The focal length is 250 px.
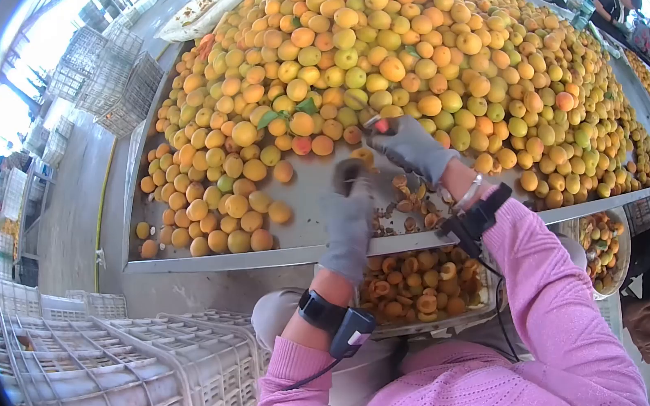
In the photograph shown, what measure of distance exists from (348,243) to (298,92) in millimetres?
306

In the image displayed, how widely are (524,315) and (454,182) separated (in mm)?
197

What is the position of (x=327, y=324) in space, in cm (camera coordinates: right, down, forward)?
(0.0, 14.1, 26.9)

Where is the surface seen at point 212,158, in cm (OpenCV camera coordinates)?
(-22.4, -9.1, 45.7)

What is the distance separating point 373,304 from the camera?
549 mm

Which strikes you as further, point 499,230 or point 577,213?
point 577,213

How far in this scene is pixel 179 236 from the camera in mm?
456

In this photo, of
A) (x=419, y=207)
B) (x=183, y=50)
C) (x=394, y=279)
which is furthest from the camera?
(x=183, y=50)

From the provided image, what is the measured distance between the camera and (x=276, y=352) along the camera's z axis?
284mm

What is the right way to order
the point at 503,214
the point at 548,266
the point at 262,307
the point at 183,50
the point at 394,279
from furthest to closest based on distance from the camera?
the point at 183,50 → the point at 394,279 → the point at 262,307 → the point at 503,214 → the point at 548,266

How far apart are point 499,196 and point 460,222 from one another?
0.068m

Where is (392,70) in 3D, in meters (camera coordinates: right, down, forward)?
(0.118, -0.244, 0.402)

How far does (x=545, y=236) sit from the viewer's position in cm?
21.1

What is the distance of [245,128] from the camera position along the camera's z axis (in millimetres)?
455

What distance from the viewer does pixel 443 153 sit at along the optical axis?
11.81 inches

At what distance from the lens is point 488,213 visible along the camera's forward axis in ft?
0.865

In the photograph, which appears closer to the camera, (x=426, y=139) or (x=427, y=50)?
(x=426, y=139)

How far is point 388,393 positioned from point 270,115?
48.9 cm

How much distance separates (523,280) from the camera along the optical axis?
0.218 metres

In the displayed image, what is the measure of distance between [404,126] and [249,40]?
0.397 m

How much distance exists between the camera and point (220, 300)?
87.6 cm

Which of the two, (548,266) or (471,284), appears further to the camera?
(471,284)

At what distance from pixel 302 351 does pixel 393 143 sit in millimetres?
303
